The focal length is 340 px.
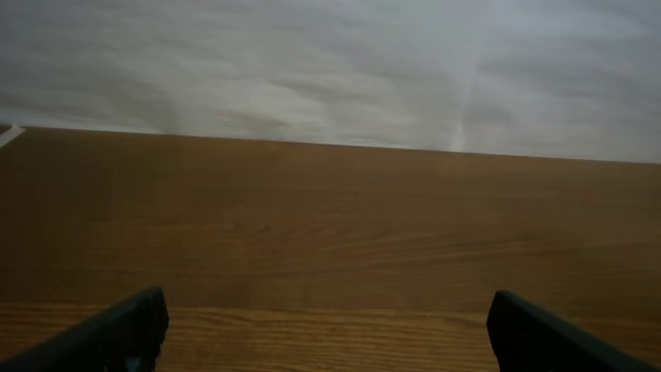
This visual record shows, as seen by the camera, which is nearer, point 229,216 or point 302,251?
point 302,251

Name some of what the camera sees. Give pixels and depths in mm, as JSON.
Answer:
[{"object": "pale wall", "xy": [331, 73], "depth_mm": 579}]

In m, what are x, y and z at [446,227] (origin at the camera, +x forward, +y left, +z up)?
(0.433, -0.160, -0.053)

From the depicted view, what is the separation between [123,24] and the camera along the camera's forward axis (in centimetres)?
53.0

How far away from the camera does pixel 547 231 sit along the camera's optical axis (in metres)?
0.438

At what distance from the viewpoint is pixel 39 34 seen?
1.761ft

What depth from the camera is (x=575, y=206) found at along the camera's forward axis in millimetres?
501

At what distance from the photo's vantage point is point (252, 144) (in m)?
0.625

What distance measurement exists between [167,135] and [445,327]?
569mm

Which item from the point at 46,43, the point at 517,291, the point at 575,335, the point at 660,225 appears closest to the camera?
the point at 575,335

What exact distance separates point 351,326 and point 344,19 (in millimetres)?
459

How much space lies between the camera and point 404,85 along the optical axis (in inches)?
23.31

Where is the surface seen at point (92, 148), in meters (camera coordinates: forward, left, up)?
(0.566, 0.393, 0.066)

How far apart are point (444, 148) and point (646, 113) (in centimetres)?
37.5

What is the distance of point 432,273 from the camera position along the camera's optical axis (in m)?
0.358

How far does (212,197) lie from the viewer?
1.498 ft

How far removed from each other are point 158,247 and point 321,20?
1.360 feet

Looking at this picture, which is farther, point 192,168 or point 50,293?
point 192,168
